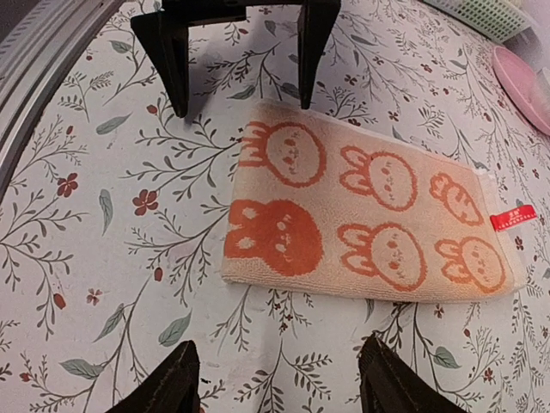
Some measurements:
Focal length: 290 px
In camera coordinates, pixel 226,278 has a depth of 16cm.
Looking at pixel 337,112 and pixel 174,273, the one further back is pixel 337,112.
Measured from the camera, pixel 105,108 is 20cm away.
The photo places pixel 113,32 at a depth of 23cm.
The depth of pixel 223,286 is 17cm.
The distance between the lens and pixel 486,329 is 19cm.
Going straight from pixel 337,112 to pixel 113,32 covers 24cm.
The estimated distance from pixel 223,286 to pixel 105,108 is 17cm.
